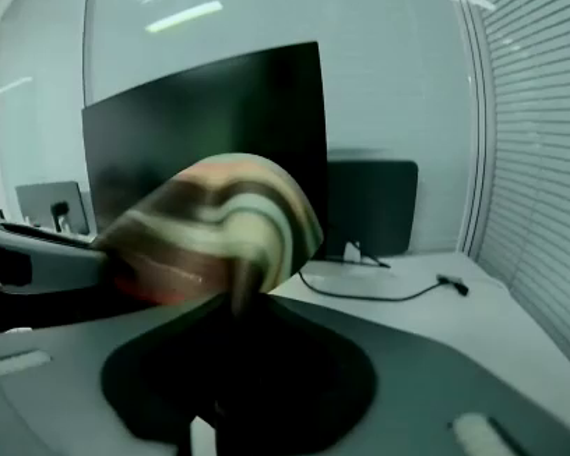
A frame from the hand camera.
Point (340,130) — depth?
46 cm
How far is point (342,274) from me, looking through this camera?
49 cm
Range to point (401,91)?
41 cm
What's the depth of point (73,98) in this frame?
44 cm
Tell me how far it is between point (363,45) and point (161,128).
49 cm
How far back from the lens is point (285,41)?
38 cm
In this picture, how far from the camera is point (161,128)?
34 cm
